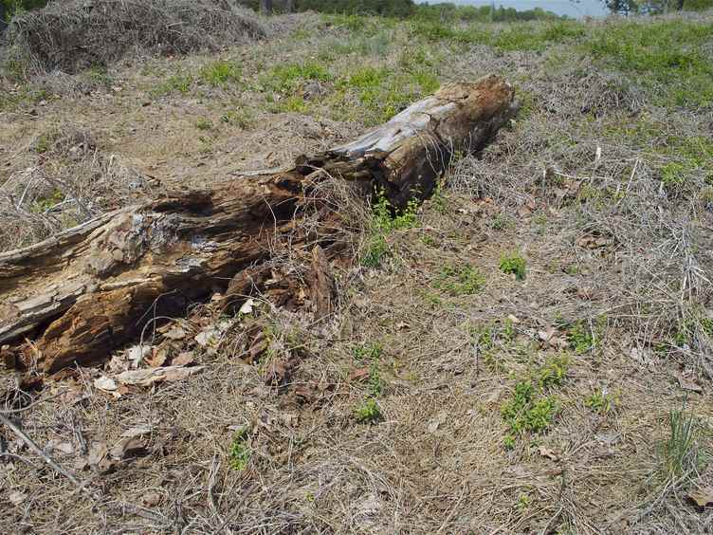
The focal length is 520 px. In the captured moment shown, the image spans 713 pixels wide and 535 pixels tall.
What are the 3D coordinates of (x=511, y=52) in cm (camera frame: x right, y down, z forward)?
(241, -335, 814)

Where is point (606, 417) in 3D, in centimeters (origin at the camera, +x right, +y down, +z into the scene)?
(130, 78, 273)

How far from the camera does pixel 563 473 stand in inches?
93.1

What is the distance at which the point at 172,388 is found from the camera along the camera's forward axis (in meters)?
2.84

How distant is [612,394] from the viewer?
2854 millimetres

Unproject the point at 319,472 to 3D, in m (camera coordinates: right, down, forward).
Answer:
(-0.18, 0.99, 2.52)

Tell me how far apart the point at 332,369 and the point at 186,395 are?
2.67ft

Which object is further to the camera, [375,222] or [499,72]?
[499,72]

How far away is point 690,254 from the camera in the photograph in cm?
360

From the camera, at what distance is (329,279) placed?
11.7 feet

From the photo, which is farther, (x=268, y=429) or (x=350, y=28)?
(x=350, y=28)

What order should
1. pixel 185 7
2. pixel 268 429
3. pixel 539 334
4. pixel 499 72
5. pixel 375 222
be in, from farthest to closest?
pixel 185 7
pixel 499 72
pixel 375 222
pixel 539 334
pixel 268 429

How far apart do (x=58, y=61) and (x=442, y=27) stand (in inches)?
261

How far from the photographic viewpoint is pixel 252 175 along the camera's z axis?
365 centimetres

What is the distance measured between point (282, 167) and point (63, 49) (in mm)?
7196

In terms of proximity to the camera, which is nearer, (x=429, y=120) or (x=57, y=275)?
(x=57, y=275)

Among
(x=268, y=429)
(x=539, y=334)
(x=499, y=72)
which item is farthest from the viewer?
(x=499, y=72)

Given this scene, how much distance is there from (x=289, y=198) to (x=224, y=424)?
5.64 feet

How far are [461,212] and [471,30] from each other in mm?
6394

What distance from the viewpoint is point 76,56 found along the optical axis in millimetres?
8887

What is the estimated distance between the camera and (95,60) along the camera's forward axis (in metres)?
8.94

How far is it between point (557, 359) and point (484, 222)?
1.75 m

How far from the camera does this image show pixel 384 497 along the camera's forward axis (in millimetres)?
2447
